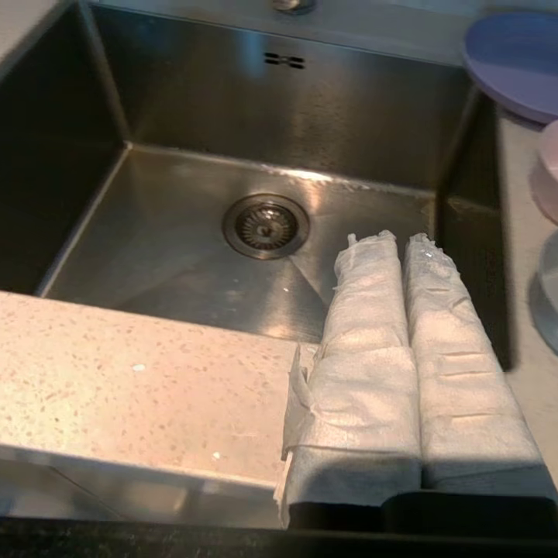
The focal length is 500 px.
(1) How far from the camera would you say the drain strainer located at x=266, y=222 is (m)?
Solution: Maybe 0.726m.
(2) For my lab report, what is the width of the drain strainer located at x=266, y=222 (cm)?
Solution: That'd be about 12.0cm.
